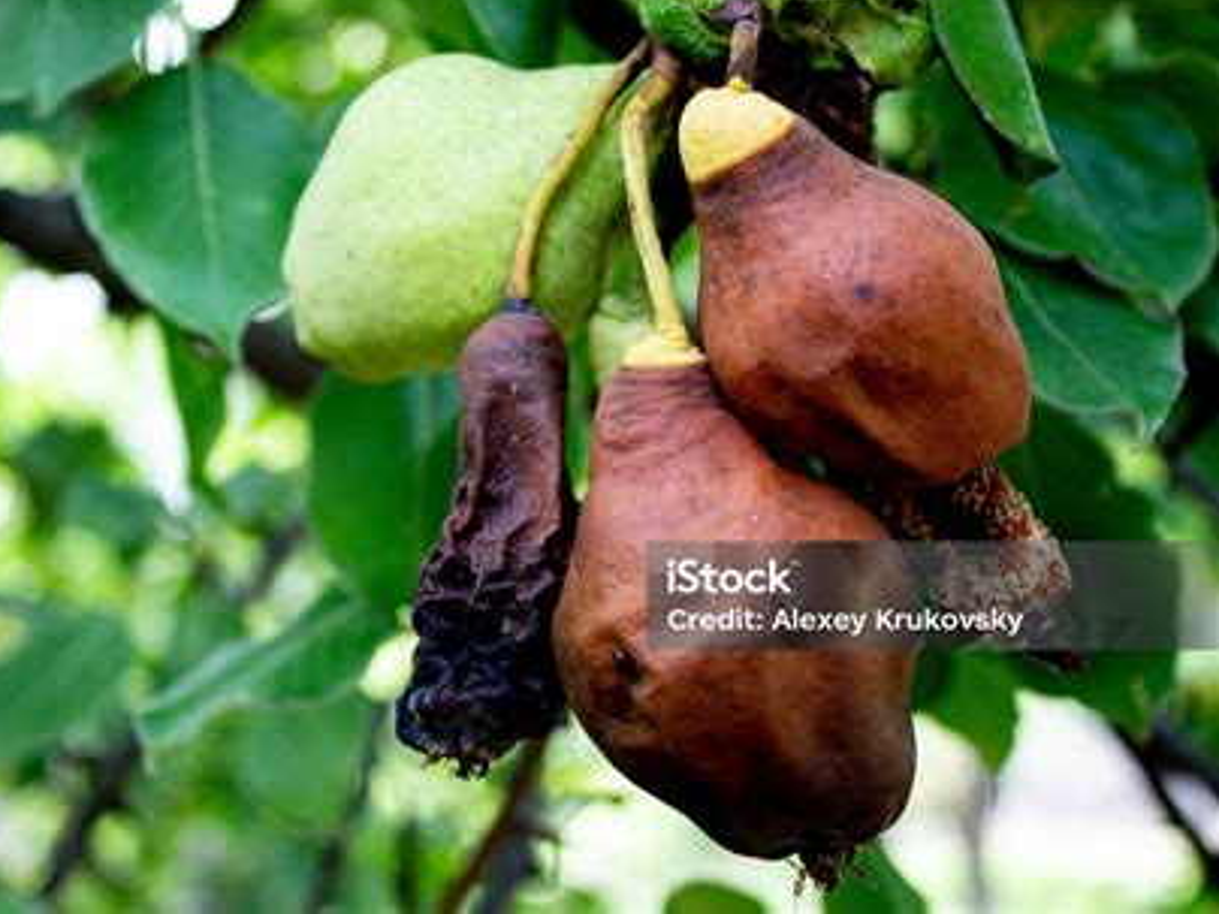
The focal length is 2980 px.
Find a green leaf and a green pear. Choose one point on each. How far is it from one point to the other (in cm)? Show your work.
Green leaf: pixel (197, 194), depth ≈ 58.4 cm
Green pear: pixel (448, 212), depth ≈ 47.9 cm
Gap across the image ≈ 5.2 cm
Depth gap = 58.4 - 47.9 = 10.5 cm
Straight-line distance = √(gap across the image² + depth gap²) = √(5.2² + 10.5²) = 11.7 cm
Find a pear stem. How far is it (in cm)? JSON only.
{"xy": [644, 218], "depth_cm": 45.8}
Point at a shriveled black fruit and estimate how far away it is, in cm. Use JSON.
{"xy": [496, 553], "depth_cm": 43.7}
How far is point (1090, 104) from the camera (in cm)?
59.2
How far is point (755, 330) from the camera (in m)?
0.419
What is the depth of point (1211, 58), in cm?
60.7
